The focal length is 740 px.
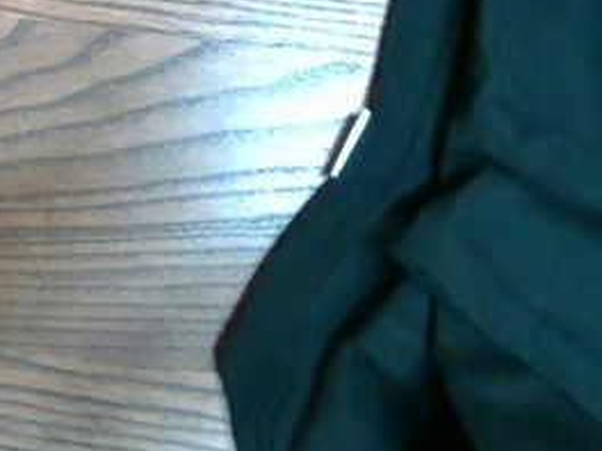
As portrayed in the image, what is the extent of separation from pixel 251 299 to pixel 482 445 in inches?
3.82

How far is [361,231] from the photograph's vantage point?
0.904ft

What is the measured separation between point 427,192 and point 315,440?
3.91 inches

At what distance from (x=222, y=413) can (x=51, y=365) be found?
0.217 feet

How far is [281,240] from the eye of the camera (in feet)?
0.89

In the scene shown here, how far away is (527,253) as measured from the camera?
282 mm

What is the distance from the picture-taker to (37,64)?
0.830ft

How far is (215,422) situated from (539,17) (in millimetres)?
182

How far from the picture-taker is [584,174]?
28.4 cm

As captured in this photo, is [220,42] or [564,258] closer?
[220,42]

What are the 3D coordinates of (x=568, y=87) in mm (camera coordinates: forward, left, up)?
(277, -90, 47)

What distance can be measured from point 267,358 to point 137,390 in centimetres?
4.9

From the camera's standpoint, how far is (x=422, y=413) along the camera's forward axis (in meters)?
0.28

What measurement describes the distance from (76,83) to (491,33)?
5.64 inches

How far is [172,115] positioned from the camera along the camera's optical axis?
0.862ft

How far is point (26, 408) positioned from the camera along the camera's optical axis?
260 mm

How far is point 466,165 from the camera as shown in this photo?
0.27m

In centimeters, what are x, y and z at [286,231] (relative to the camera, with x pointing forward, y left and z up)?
(27.3, 0.6, -0.2)

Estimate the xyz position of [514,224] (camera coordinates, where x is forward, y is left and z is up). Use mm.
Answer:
(278, -73, 0)
